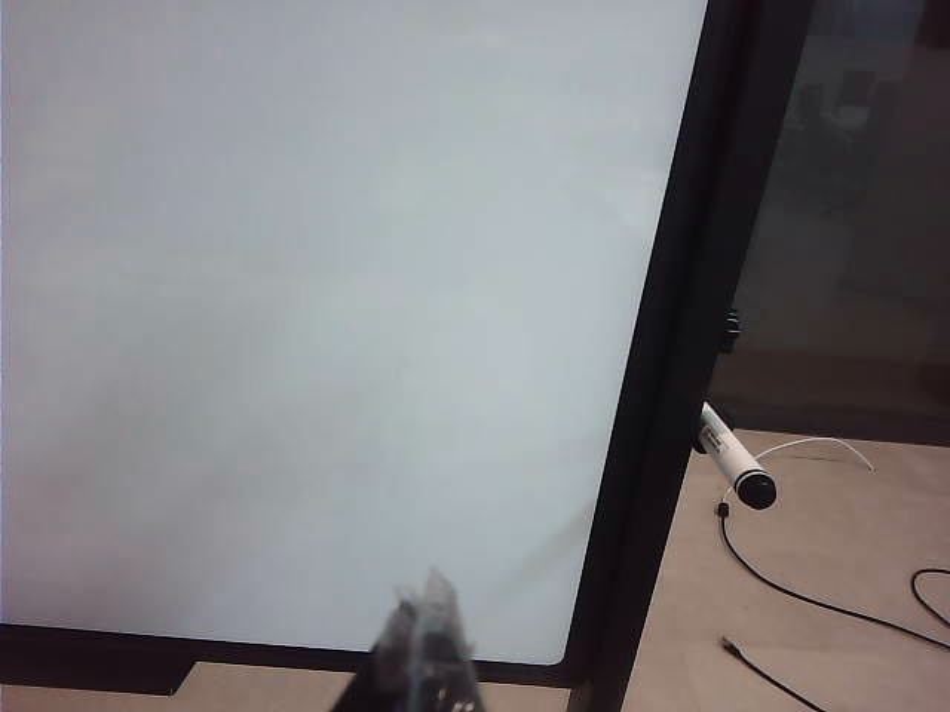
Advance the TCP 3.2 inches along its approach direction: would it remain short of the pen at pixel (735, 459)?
yes

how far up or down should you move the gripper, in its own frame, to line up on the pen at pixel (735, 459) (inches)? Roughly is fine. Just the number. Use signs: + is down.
+4

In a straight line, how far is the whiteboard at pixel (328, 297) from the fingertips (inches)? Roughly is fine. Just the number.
9

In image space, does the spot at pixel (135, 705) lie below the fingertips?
yes

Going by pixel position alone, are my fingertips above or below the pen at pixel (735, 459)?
below

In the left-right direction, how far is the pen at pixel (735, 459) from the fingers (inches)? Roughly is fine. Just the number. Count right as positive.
+4

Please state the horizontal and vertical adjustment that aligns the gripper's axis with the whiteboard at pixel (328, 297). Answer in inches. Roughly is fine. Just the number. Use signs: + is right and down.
[-3, +2]

